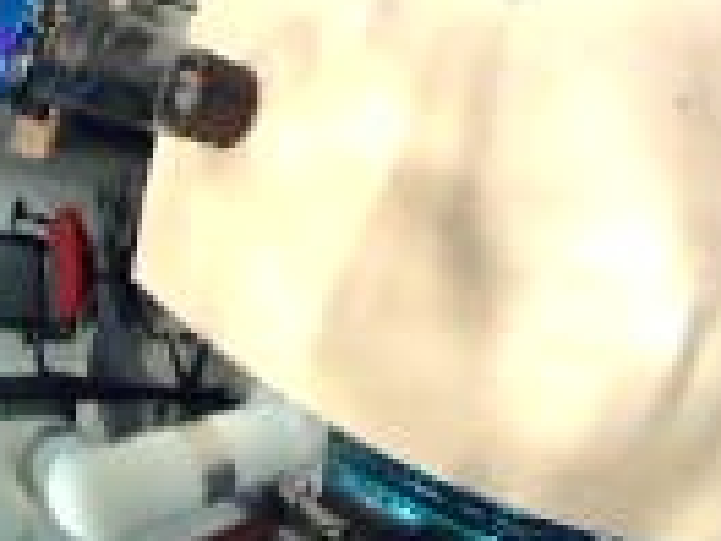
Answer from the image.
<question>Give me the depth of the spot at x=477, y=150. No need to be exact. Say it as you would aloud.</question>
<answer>Thirty-four centimetres.</answer>
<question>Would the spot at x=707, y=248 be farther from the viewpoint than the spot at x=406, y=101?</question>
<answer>No.</answer>
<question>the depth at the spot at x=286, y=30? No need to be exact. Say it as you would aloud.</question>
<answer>Forty-nine centimetres.</answer>
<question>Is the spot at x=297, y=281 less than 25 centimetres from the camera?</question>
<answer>No.</answer>
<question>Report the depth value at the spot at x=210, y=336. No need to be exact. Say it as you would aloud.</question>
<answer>Fifty-nine centimetres.</answer>
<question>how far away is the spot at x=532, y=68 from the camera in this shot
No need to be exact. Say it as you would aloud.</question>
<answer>Thirty centimetres.</answer>
